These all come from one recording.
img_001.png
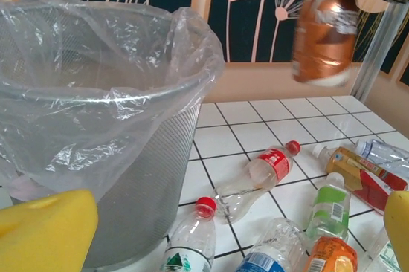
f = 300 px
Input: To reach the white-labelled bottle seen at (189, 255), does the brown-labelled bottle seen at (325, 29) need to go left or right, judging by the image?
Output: left
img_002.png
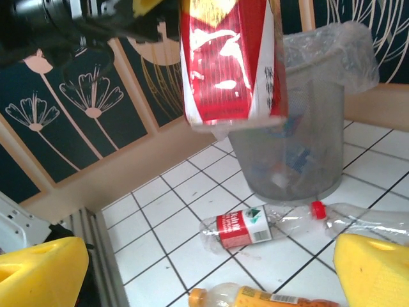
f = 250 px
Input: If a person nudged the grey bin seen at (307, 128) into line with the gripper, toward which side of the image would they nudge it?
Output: left
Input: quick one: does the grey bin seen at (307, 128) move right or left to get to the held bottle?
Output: left
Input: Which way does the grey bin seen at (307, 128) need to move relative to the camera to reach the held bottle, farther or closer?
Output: closer
